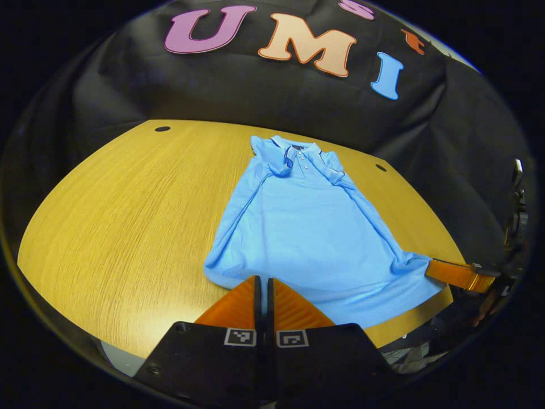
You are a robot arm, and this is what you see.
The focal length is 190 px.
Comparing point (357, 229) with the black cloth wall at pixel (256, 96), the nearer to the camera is point (357, 229).
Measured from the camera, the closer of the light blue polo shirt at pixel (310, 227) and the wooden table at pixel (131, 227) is the wooden table.
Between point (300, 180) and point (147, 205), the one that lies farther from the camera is point (300, 180).
